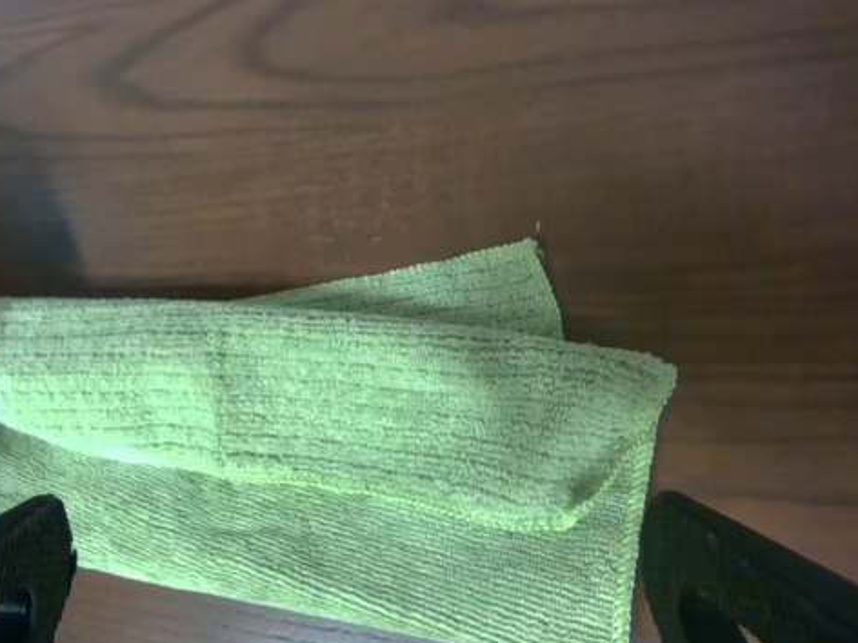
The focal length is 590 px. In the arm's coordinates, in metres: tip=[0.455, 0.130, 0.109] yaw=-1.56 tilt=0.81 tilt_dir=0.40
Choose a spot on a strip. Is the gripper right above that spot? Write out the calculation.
Strip: pixel (299, 409)
Spot straight below the gripper: (468, 526)
Error right in the picture ≈ -0.056 m
Error up in the picture ≈ 0.038 m
Picture right, in the arm's axes = (cos(yaw), sin(yaw)) = (cos(-1.56), sin(-1.56)) = (0.011, -1.000)
Picture up, in the arm's axes = (-sin(yaw), cos(yaw)) = (1.000, 0.011)
Move = error right · picture right + error up · picture up = -0.056 · (0.011, -1.000) + 0.038 · (1.000, 0.011) = (0.037, 0.056) m
Target = tip + move = (0.455, 0.130) + (0.037, 0.056) = (0.492, 0.186) m
Length of the move = √(0.037² + 0.056²) = 0.067 m
Lined up (within 0.02 m)? 0.067 ≥ 0.02, so no
